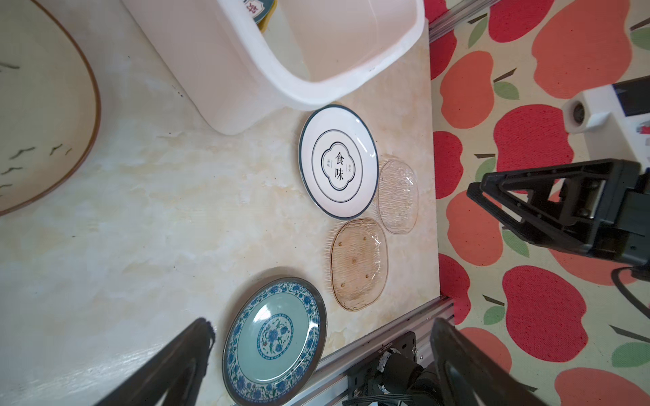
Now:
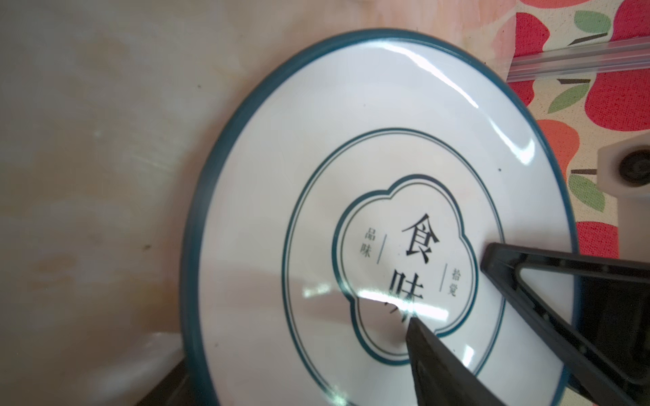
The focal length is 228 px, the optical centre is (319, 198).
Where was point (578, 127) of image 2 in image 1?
[488, 49]
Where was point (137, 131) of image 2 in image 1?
[267, 153]
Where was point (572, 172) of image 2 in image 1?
[494, 81]
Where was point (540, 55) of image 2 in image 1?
[447, 14]
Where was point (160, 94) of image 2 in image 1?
[268, 145]
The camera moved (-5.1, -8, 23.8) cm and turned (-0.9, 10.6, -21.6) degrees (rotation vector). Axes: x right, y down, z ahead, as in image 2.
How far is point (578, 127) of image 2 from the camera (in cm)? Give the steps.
In image 1: (488, 49)
Lens distortion: small, but non-square pixels can throw off triangulation
Depth ≈ 41.4 cm
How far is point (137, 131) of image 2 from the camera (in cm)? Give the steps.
In image 1: (267, 153)
Lens distortion: small
Corrected for the turn = (267, 153) rotated by (0.9, -10.6, 21.6) degrees = (244, 122)
Parallax in x = 244 - 137 = 107 px
Pixels from centre = 244 - 319 = -75 px
Depth = (focal length × move right - pixels from centre × move ahead) / parallax = (228 × (-5.1) - (-75) × 23.8) / 107 = (-1162.8 - (-1785)) / 107 = 622.2 / 107 = 5.8 cm
